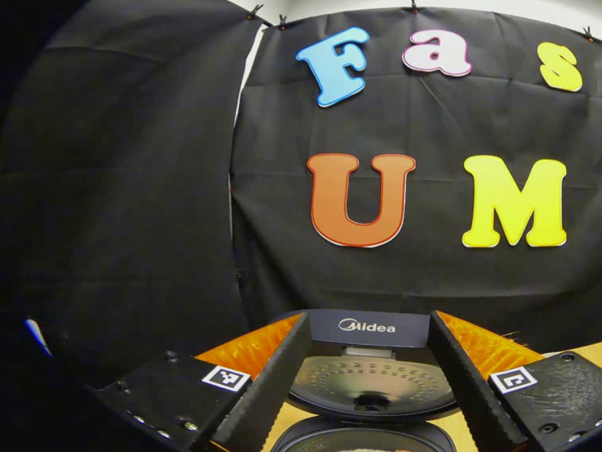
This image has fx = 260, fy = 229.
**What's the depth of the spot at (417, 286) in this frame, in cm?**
60.2

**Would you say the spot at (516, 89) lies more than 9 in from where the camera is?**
yes

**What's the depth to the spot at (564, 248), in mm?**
405

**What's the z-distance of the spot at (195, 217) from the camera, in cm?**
72.6

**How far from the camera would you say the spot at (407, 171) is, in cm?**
59.6

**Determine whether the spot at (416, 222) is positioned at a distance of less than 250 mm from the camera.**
no

